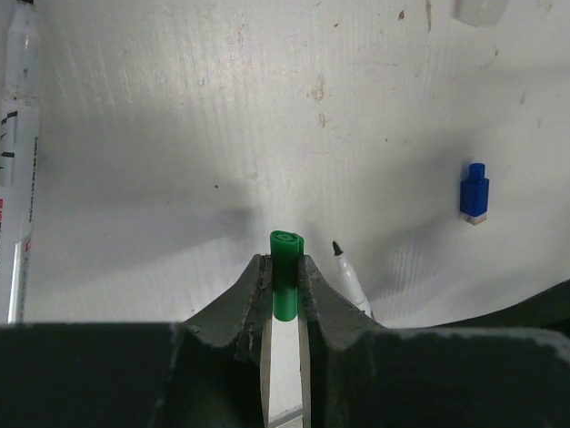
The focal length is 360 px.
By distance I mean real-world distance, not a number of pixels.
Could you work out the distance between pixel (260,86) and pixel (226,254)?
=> That's roughly 0.078 meters.
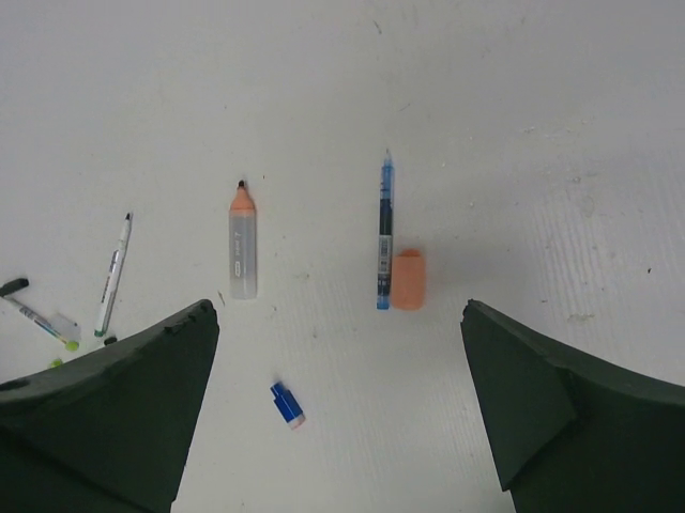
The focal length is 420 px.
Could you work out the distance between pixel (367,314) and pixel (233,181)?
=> That's roughly 0.169 meters.
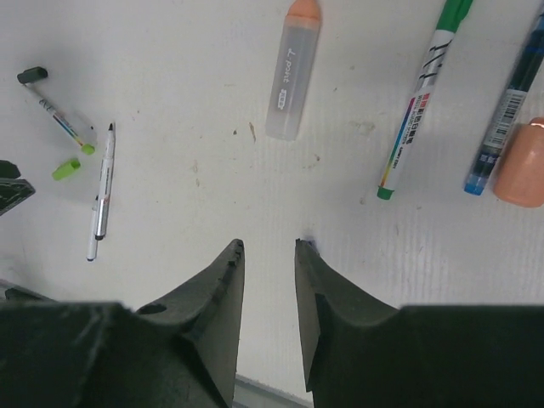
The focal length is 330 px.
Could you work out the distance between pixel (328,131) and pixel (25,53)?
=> That's roughly 0.372 meters.
